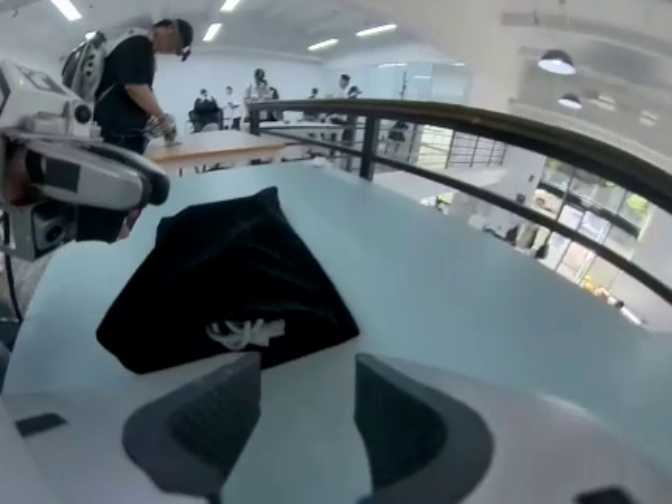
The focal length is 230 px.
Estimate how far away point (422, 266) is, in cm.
36.4
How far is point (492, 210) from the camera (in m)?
6.834
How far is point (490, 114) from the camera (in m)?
0.516
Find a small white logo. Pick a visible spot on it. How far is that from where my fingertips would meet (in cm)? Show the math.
Where the fingertips would meet: pixel (294, 348), depth ≈ 10.7 cm
Small white logo: pixel (243, 330), depth ≈ 21.5 cm
Forward = object depth − fingertip depth = 21.5 − 10.7 = 10.8 cm
Right of the fingertips ≈ -5.6 cm
Down from the fingertips ≈ 3.7 cm
Distance = √(forward² + right² + down²) = √(10.8² + (-5.6)² + 3.7²) = 12.7 cm
